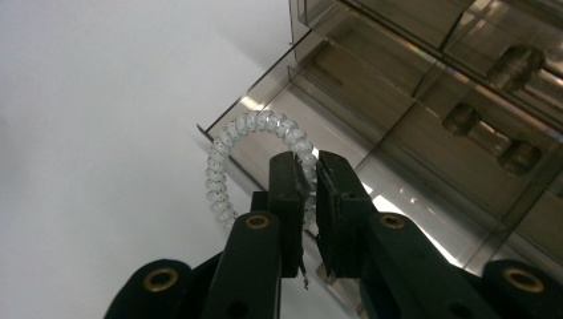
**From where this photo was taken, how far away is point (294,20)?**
~171 millimeters

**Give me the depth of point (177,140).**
~195 millimeters

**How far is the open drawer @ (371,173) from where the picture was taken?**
~170 millimeters

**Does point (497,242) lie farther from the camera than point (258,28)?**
No

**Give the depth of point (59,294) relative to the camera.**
~169 millimeters

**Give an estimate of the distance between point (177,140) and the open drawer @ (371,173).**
~127 millimeters

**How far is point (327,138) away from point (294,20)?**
~73 millimeters

